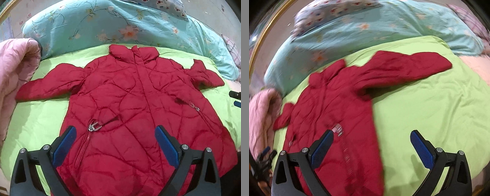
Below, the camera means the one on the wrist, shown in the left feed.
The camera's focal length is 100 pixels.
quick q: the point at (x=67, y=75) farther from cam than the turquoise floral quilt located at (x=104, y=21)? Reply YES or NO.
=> NO
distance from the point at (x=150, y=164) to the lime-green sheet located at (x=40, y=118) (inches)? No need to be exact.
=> 14 inches
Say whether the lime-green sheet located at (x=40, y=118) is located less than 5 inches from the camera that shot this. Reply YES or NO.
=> NO
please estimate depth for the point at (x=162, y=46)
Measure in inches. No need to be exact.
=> 21 inches
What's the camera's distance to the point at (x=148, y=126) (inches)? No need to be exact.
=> 9 inches
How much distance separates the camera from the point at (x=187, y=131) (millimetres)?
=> 199 millimetres
